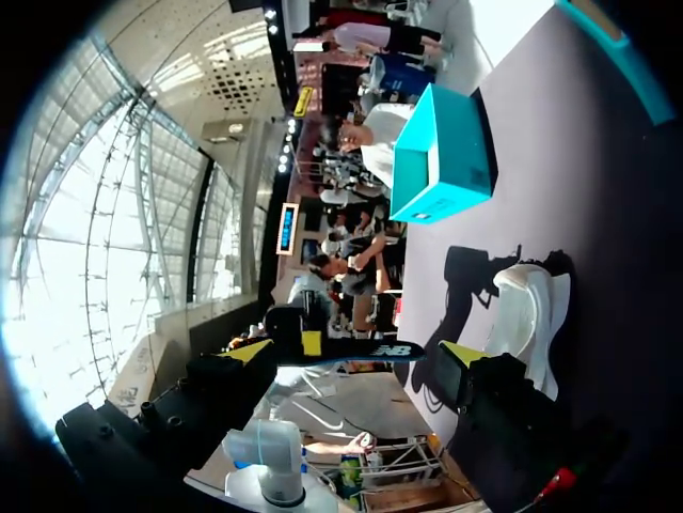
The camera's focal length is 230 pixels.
Work out how far point (x=261, y=145) is from the camera's viewpoint. Report lengths in metres. A rough figure will do. Just the number. 5.5
which of point (x=268, y=156) and point (x=181, y=230) does the camera see from farther away point (x=268, y=156)
Of the two, point (x=180, y=358) and point (x=291, y=169), which one is farther back? point (x=291, y=169)
Tell me how far into the scene point (x=261, y=121) sits, measured from the camera. Report lengths in metres. A rough figure will do. Just the number. 5.0
How far does the camera sit from point (x=362, y=139), in metres? A rough figure will do. Just the number. 1.1
I'm wondering how far point (x=261, y=121) is from point (x=362, y=139). Report lengths in metres. A rough figure will do. Just the number. 5.8
How far is point (x=180, y=358) away from point (x=181, y=230), in metres? A rough figure will do. Just the number. 3.1
